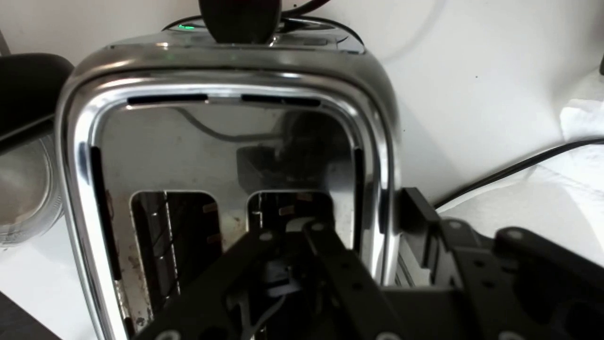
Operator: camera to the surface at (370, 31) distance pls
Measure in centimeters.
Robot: 29.8 centimeters.
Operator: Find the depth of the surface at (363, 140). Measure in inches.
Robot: 5.2 inches.
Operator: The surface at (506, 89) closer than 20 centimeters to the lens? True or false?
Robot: False.
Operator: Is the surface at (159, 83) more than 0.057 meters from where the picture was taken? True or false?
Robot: True.
